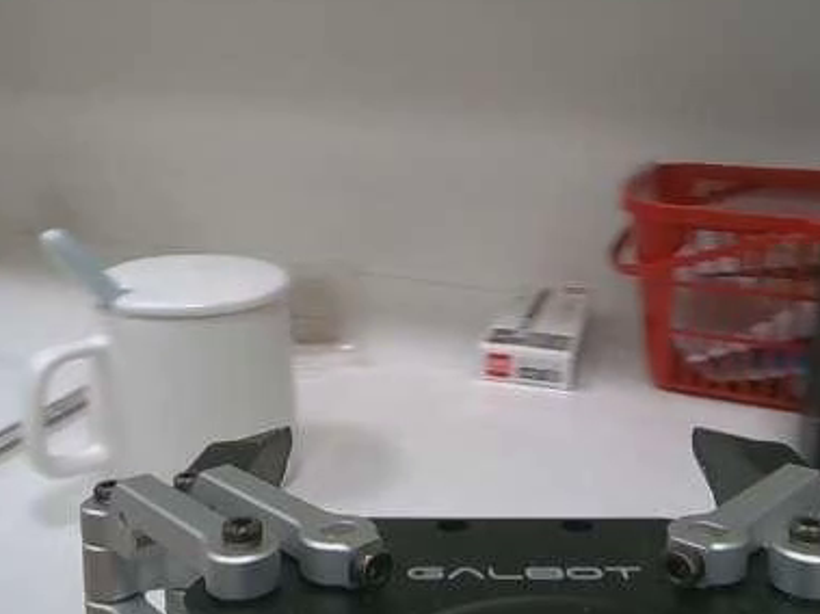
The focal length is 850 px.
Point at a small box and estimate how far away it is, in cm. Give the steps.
Location: (533, 342)
Opposite edges: (490, 327), (580, 339)
Apparent span = √((580 − 490)² + (339 − 327)²) = 91 px
Physical span ≈ 5.7 cm
Depth = focal length × physical span / apparent span = 850 × 5.7 / 91 = 53.2 cm
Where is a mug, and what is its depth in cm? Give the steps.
Location: (187, 357)
Opposite edges: (31, 367), (291, 367)
Apparent span = 291 − 31 = 260 px
Physical span ≈ 10.4 cm
Depth = focal length × physical span / apparent span = 850 × 10.4 / 260 = 34.0 cm
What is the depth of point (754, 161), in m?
0.612
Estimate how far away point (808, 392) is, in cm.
39.5
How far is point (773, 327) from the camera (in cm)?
46.6
